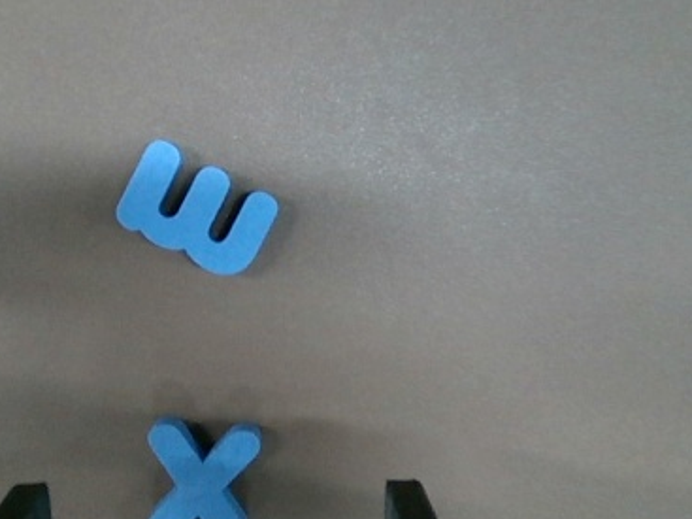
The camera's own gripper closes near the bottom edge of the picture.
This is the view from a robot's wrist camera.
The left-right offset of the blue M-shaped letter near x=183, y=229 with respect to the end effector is 1.0 centimetres left.
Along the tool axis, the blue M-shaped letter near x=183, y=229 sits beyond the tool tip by 2.6 centimetres.
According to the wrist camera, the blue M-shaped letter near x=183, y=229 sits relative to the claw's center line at 6.0 centimetres up.
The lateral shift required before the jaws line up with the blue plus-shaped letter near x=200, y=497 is 0.6 centimetres left.
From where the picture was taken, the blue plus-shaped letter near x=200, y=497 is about 19.0 centimetres away.
